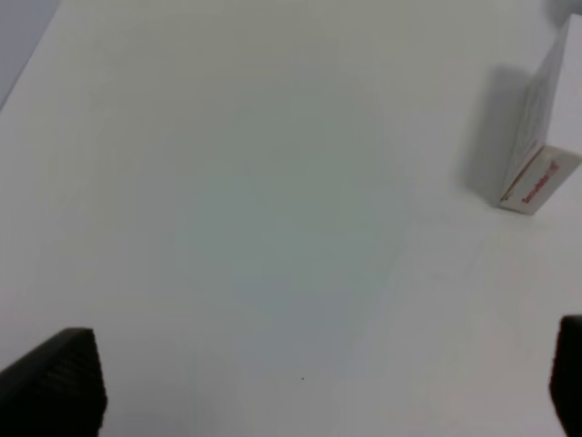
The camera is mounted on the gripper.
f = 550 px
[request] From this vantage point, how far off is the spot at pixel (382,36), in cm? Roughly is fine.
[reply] Approximately 49cm.
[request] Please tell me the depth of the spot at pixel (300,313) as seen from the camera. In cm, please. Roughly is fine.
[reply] The camera is 35cm from the spot at pixel (300,313).
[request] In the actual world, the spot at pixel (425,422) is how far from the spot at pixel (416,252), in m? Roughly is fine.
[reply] 0.11m or so.
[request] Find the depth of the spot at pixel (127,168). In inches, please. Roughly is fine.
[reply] I'd say 16in.
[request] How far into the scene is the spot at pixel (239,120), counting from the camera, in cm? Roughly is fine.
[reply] I'd say 43cm.
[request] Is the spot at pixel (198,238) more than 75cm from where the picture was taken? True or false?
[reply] false
